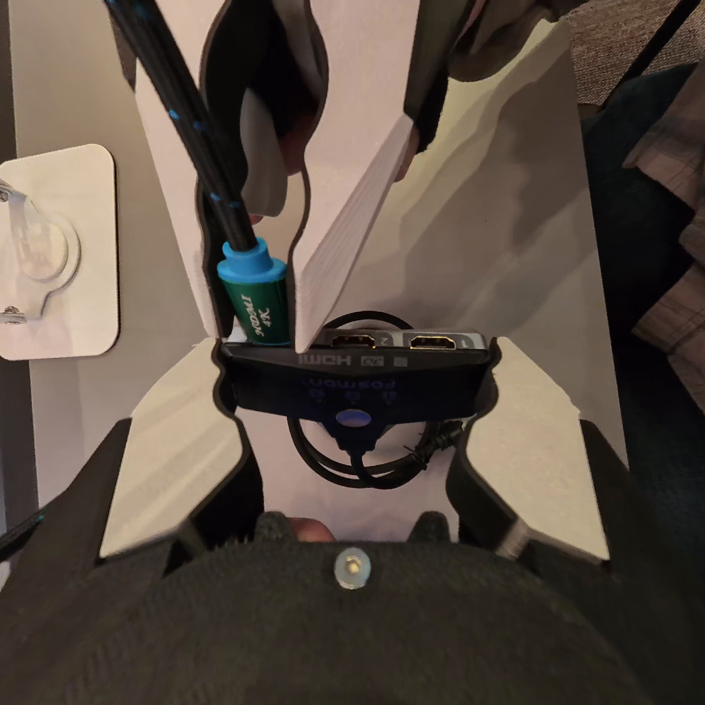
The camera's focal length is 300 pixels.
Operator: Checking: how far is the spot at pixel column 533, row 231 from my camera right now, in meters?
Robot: ~0.250 meters
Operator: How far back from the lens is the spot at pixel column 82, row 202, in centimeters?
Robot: ~33.4 centimeters
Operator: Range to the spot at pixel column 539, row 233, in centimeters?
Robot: ~24.9 centimeters
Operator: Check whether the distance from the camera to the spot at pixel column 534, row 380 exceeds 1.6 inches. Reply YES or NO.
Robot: YES
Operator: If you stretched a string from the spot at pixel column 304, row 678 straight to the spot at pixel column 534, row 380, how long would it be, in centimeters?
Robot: ~9.0 centimeters
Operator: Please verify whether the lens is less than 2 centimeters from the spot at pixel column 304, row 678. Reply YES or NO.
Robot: NO
